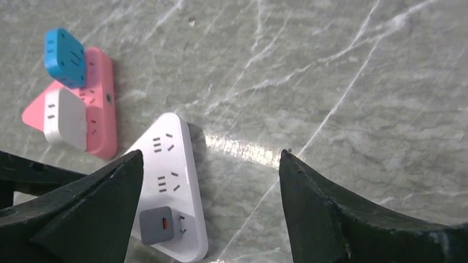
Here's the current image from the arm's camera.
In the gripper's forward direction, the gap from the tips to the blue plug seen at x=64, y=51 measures 21.1 cm.
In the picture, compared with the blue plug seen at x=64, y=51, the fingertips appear lower.
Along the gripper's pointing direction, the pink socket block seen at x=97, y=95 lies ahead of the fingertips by 18.9 cm.
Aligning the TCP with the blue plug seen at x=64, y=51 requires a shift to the left.
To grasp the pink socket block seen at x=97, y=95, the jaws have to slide left.
